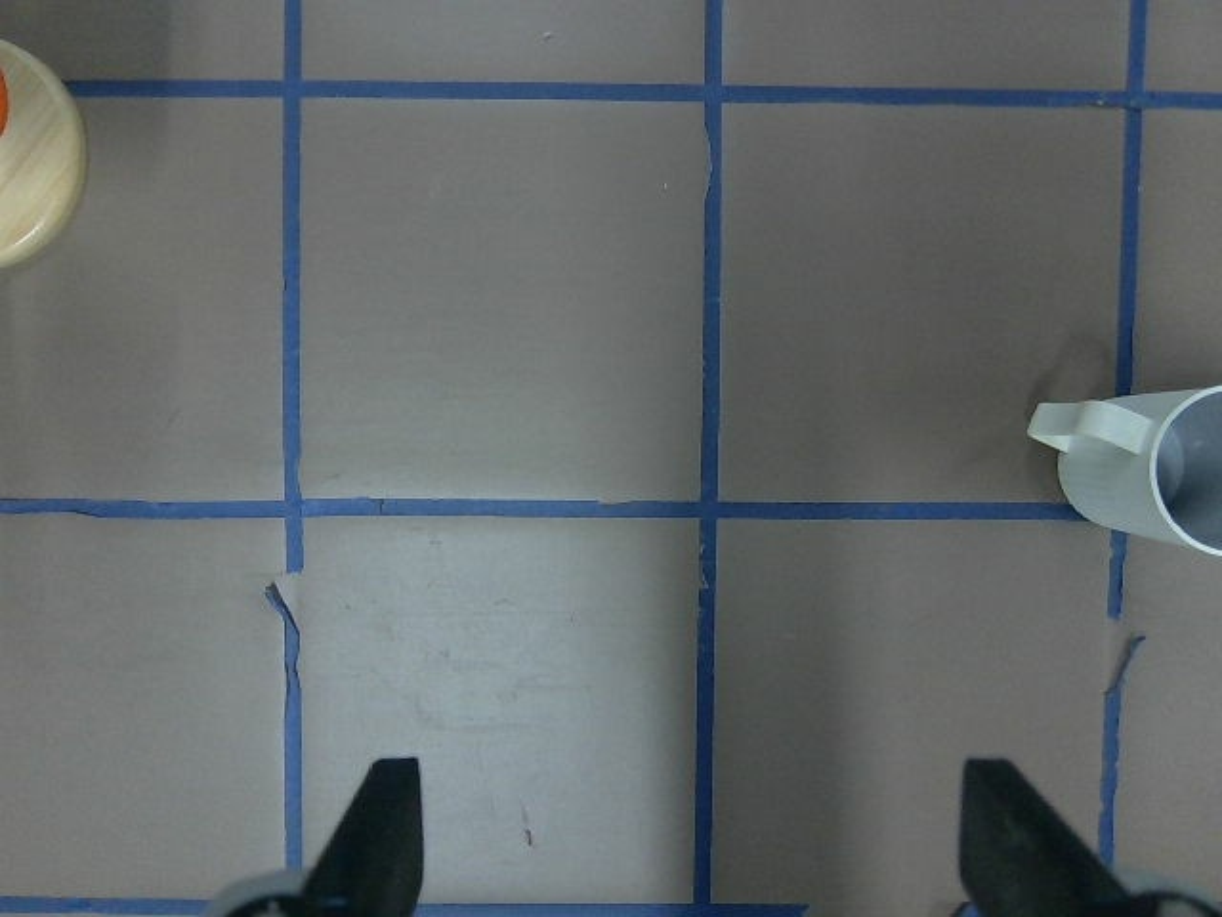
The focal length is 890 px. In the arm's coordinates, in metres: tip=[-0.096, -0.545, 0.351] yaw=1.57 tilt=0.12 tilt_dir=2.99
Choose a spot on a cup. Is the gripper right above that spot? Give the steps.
Cup: at (1138, 469)
Where the gripper would land: (632, 566)
Offset right in the picture: about 0.243 m
Offset up in the picture: about 0.052 m
Picture right, in the arm's axes = (cos(yaw), sin(yaw)) = (cos(1.57), sin(1.57)) = (0.001, 1.000)
Picture up, in the arm's axes = (-sin(yaw), cos(yaw)) = (-1.000, 0.001)
Move = offset right * picture right + offset up * picture up = 0.243 * (0.001, 1.000) + 0.052 * (-1.000, 0.001) = (-0.052, 0.243) m
Target = tip + move = (-0.096, -0.545) + (-0.052, 0.243) = (-0.148, -0.302) m
Length of the move = sqrt((-0.052)^2 + 0.243^2) = 0.249 m
Lined up (within 0.02 m)? 0.249 >= 0.02, so no
